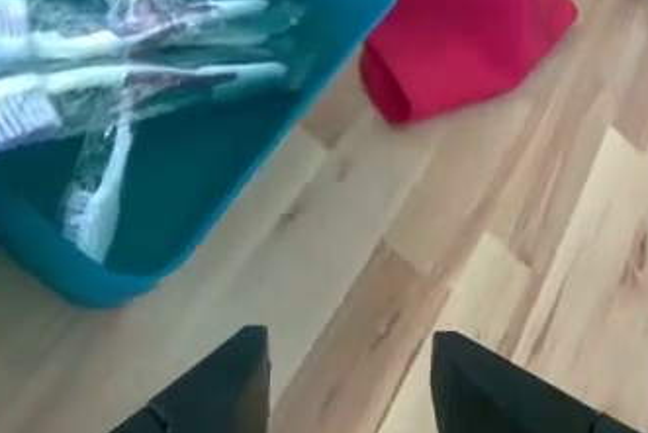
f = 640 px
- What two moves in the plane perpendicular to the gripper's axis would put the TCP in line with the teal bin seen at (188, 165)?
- left: 5.5 cm and up: 0.0 cm
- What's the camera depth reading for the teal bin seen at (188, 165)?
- 26.9 cm
